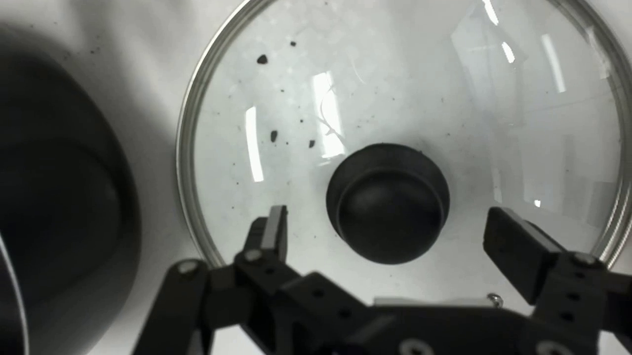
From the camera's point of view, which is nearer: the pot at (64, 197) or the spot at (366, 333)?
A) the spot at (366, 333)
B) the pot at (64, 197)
A
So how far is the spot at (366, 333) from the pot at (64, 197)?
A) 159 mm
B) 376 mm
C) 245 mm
A
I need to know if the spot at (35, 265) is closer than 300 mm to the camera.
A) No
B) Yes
B
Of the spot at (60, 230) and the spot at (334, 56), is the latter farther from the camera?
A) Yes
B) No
A
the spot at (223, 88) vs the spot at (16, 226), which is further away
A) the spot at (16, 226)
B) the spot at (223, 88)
B
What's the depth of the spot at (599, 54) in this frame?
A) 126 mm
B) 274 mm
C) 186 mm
C
